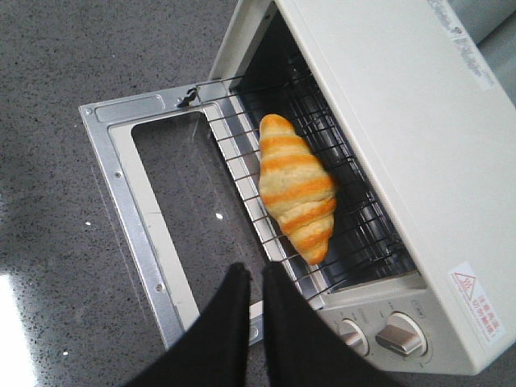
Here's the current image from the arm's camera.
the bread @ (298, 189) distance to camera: 36.3 cm
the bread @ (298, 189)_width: 6.5 cm
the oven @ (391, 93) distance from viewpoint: 33.1 cm
